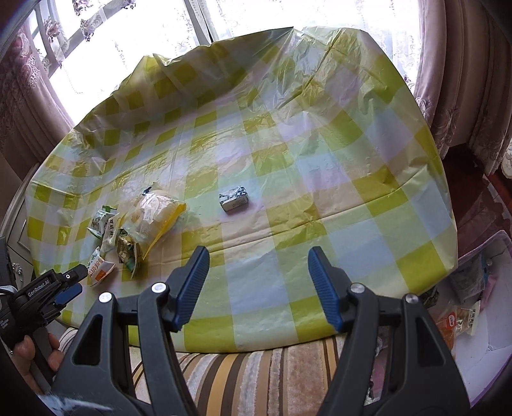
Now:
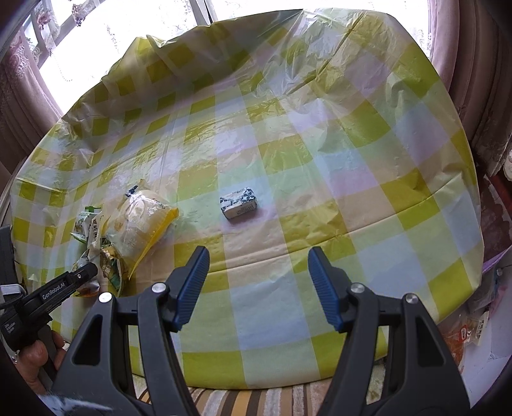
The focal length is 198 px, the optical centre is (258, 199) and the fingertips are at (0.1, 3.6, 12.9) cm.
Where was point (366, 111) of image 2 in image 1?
[343, 119]
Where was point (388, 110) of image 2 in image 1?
[361, 117]
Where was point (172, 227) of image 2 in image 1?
[180, 219]
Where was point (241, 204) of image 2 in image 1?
[236, 198]
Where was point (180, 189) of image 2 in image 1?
[187, 190]
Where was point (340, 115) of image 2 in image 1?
[321, 124]
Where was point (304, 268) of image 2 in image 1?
[284, 247]
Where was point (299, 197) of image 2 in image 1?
[282, 192]
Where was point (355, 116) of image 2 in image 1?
[334, 125]
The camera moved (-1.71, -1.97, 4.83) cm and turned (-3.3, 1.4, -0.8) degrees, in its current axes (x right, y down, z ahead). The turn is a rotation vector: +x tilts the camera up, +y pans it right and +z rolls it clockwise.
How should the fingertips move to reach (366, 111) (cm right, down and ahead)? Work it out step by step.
In image 1: (343, 119)
Lens distortion: too large to triangulate
Depth ≈ 21.0 cm
Right of the camera ≈ 13.9 cm
Down from the camera ≈ -11.5 cm
Offset = (right, down, depth) - fingertips = (13.9, -11.5, 21.0) - (0.1, 3.6, 12.9) = (13.8, -15.1, 8.1) cm
If I closed now, would that point be between the fingertips? no
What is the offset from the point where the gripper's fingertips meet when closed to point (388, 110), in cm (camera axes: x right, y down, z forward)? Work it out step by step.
In image 1: (361, 117)
Lens distortion: too large to triangulate
Depth ≈ 18.5 cm
Right of the camera ≈ 15.8 cm
Down from the camera ≈ -10.8 cm
Offset = (right, down, depth) - fingertips = (15.8, -10.8, 18.5) - (0.1, 3.6, 12.9) = (15.7, -14.4, 5.6) cm
If I closed now, would that point be between the fingertips? no
